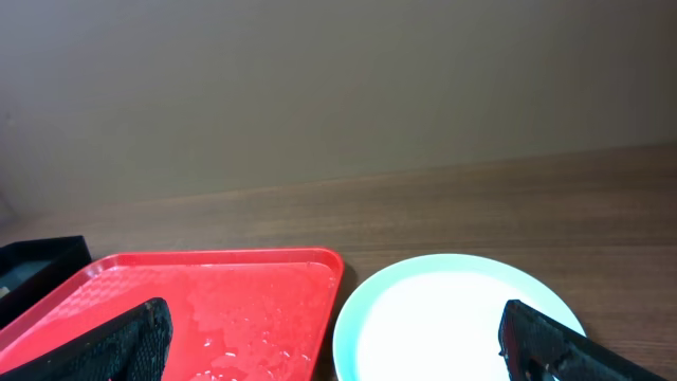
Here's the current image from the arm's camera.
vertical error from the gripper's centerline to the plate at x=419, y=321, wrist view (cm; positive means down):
+16.6
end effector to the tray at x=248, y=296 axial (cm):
23.4
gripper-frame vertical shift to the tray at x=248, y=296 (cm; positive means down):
+20.5
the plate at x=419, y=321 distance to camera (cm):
31.0
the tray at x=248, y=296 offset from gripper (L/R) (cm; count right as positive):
-10.2
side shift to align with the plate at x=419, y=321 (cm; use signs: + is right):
+7.5
